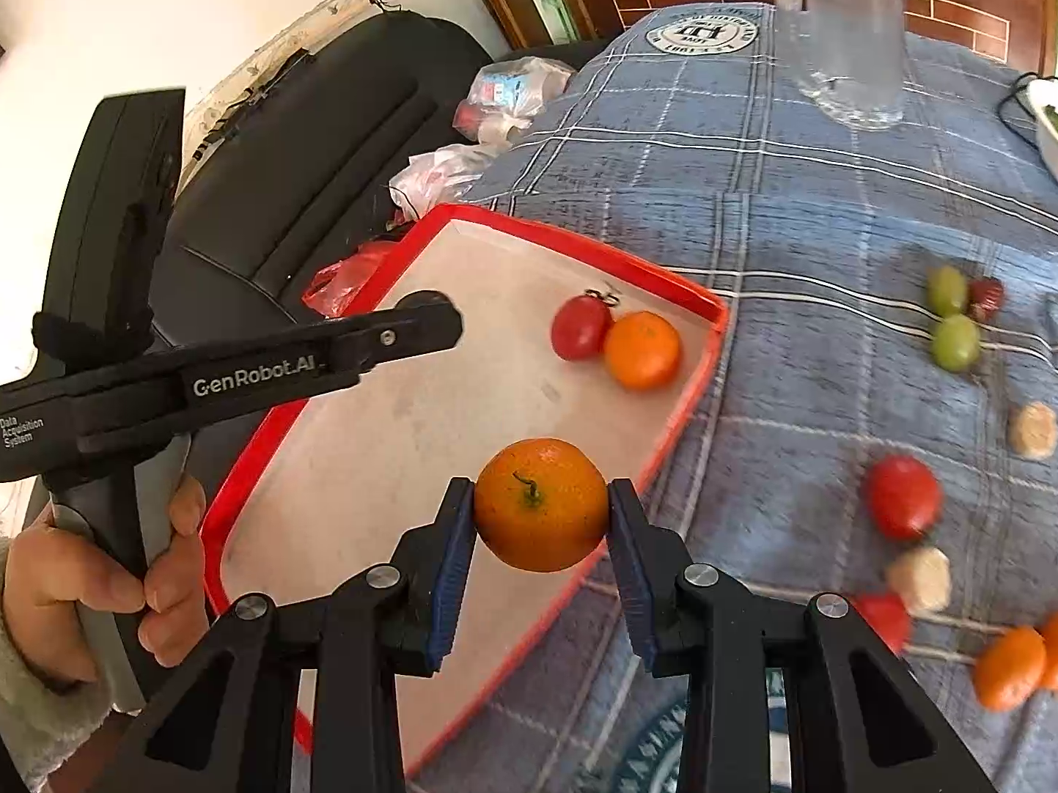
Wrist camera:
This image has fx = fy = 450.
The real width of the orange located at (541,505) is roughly 3.3 cm.
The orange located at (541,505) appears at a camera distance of 10.2 cm.
